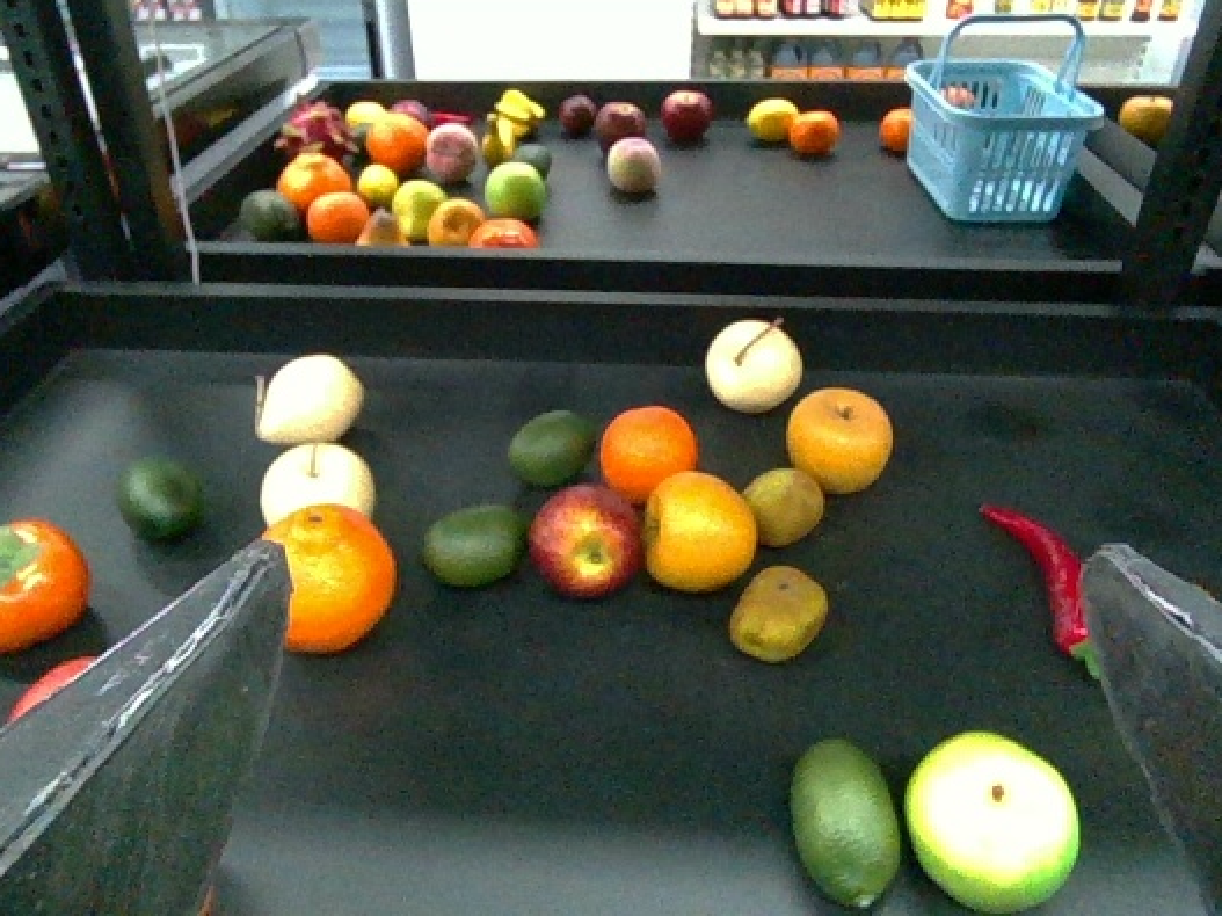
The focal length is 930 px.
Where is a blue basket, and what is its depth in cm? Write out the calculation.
Position in the image: (991, 137)
Endpoints: (914, 119), (1102, 119)
Size in pixels = 1102 - 914 = 188 px
Physical size ≈ 27.0 cm
Depth = focal length * physical size / size in pixels = 930 * 27.0 / 188 = 133.6 cm
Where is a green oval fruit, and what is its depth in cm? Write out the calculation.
Position in the image: (845, 819)
Endpoints: (793, 837), (896, 811)
Size in pixels = sqrt((896 - 793)^2 + (837 - 811)^2) = 106 px
Physical size ≈ 5.7 cm
Depth = focal length * physical size / size in pixels = 930 * 5.7 / 106 = 50.0 cm
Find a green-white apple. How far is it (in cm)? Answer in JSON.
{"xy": [991, 819], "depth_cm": 46.9}
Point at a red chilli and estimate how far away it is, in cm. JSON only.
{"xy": [1058, 566], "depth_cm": 66.8}
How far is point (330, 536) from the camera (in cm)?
60.2
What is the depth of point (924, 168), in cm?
147.3
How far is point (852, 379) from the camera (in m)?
0.929
